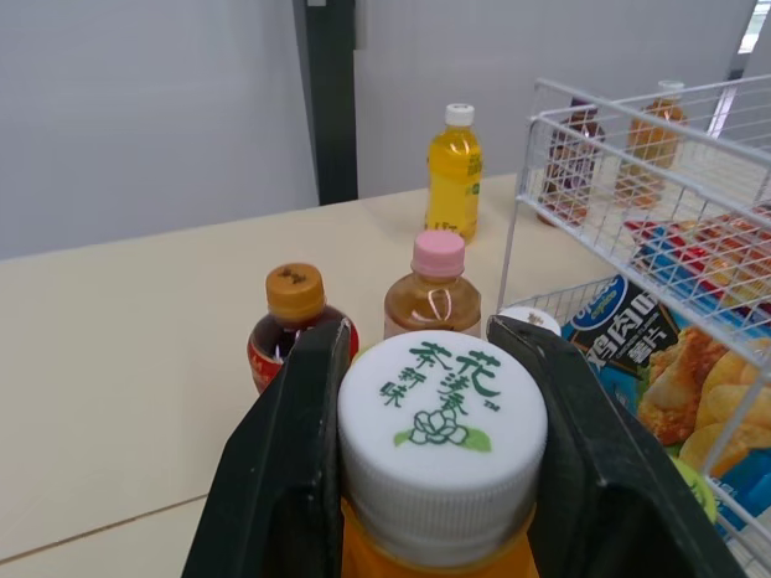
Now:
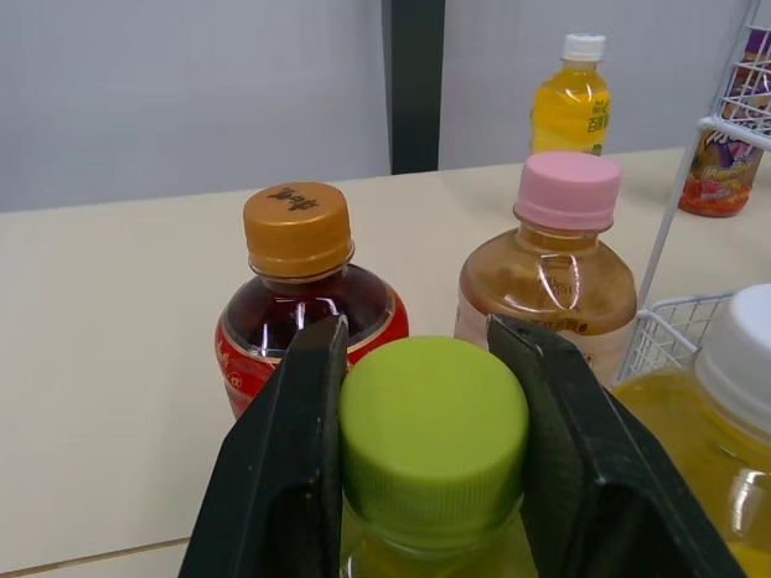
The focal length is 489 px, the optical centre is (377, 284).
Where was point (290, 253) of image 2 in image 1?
[295, 306]
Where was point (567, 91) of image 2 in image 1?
[451, 146]
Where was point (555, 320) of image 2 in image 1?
[438, 325]
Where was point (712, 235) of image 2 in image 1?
[564, 242]
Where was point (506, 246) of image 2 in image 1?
[409, 285]
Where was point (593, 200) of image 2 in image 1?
[451, 260]
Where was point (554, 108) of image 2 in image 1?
[443, 159]
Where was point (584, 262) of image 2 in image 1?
[451, 291]
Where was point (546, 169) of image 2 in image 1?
[426, 245]
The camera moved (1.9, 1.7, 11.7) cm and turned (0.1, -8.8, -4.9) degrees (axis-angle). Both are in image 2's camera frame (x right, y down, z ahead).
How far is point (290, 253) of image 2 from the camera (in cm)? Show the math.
Match in image 1: (295, 306)
Lens distortion: small
Without the rotation = (295, 306) rotated by (-0.1, 8.8, 4.9) degrees = (369, 303)
Shift in x = 369 - 290 = 79 px
Pixels from centre = 369 - 377 = -8 px
Depth = (focal length * move right - pixels from centre * move ahead) / shift = (489 * 1.9 - (-8) * 11.7) / 79 = (929.1 - (-93.6)) / 79 = 1022.7 / 79 = 12.9 cm
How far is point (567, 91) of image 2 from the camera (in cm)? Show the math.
Match in image 1: (451, 146)
Lens distortion: small
Without the rotation = (451, 146) rotated by (-0.1, 8.8, 4.9) degrees = (542, 152)
Shift in y = 152 - 91 = 61 px
Pixels from centre = 152 - 284 = -132 px
Depth = (focal length * move down - pixels from centre * move ahead) / shift = (489 * 1.7 - (-132) * 11.7) / 61 = (831.3 - (-1544.4)) / 61 = 2375.7 / 61 = 38.9 cm
